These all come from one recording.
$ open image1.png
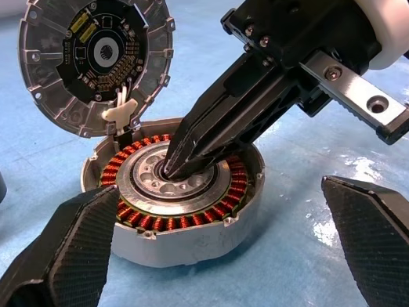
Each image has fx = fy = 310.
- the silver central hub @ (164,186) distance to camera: 140 millimeters
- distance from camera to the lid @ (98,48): 141 millimeters
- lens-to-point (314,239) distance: 162 millimeters
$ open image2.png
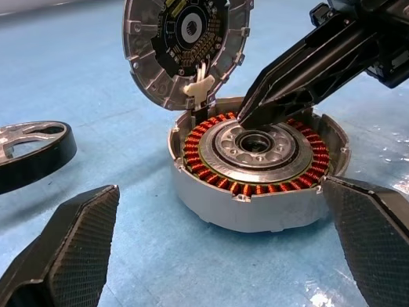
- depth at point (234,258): 141 millimeters
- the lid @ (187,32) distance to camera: 153 millimeters
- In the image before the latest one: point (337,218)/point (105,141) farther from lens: point (105,141)
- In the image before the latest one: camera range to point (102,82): 150 millimeters
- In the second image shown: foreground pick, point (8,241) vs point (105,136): point (8,241)
